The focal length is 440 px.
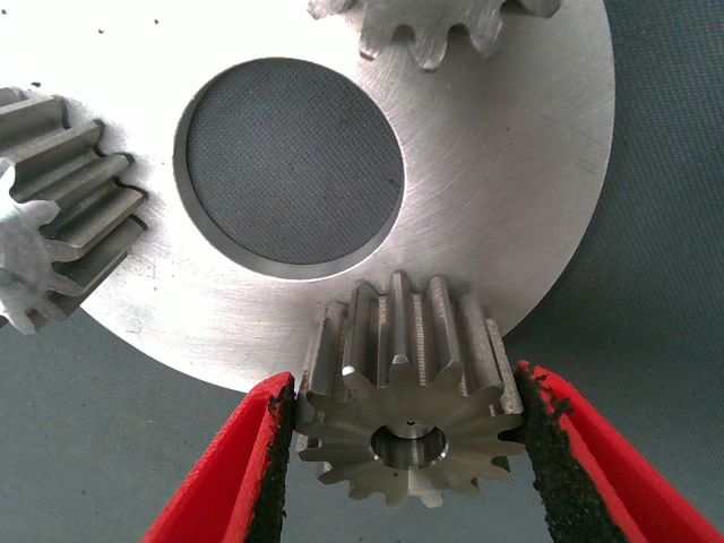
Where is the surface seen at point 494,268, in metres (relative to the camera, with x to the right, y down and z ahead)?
(0.031, 0.001, 0.106)

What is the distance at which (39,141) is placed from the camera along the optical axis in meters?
0.074

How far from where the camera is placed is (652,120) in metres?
0.094

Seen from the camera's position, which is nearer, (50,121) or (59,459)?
(50,121)

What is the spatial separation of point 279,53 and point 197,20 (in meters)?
0.016

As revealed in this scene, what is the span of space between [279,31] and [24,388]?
13.9cm

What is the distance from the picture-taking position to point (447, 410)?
3.24 inches

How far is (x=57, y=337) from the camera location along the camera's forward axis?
5.02 inches

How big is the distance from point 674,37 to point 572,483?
0.288ft

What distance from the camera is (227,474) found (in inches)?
2.64

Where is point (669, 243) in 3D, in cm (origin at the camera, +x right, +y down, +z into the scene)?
(7.6, -0.5, 10.9)

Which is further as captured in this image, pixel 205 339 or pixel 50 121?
pixel 205 339

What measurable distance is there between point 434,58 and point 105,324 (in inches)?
4.16

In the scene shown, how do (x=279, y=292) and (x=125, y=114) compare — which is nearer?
(x=125, y=114)

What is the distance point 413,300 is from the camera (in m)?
0.097

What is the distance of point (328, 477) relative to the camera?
9.5cm

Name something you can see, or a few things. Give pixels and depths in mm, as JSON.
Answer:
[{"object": "round metal plate", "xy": [532, 204], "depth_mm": 98}, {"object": "gear", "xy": [404, 422], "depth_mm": 85}]

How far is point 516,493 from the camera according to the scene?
160 millimetres
